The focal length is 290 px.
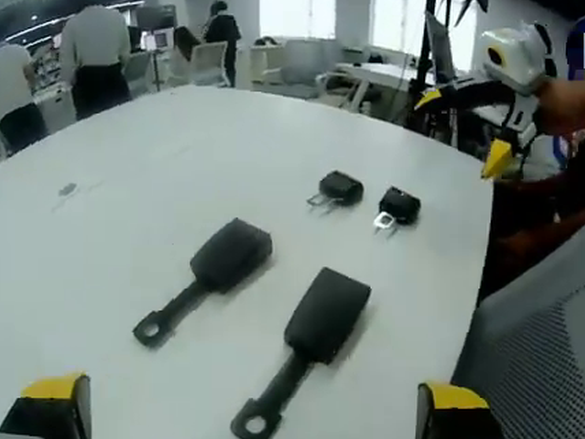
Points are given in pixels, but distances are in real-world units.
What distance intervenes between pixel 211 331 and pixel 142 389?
0.073 metres

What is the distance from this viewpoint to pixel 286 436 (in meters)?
0.153

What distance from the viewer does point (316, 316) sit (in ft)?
0.683

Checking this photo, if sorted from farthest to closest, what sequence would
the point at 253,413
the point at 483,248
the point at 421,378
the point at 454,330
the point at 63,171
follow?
the point at 63,171 → the point at 483,248 → the point at 454,330 → the point at 421,378 → the point at 253,413

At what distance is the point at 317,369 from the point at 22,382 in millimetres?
251

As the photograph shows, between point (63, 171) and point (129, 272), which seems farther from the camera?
point (63, 171)

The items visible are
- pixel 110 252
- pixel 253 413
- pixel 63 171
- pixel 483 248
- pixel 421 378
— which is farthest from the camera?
pixel 63 171

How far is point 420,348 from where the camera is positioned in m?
0.211

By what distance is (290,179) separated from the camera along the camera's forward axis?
384 mm

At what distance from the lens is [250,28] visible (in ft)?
12.183

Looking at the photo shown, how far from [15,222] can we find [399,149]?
642 mm

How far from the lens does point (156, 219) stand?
1.017ft

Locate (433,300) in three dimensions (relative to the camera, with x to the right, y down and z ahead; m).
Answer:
(0.138, 0.073, 0.248)

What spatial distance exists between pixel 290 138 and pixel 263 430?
428 millimetres

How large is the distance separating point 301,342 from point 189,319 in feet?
0.310

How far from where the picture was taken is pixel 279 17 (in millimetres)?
3575

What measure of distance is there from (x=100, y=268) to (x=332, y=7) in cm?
429.6

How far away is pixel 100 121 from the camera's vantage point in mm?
601

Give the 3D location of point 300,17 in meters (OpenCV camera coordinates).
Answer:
(0.222, -2.941, 3.481)

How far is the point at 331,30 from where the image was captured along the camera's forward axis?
11.319 feet

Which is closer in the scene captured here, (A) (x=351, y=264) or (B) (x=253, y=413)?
(B) (x=253, y=413)

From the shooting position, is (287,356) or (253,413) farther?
(287,356)

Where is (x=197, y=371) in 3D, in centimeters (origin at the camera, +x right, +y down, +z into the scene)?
(-6.7, 11.1, 18.3)
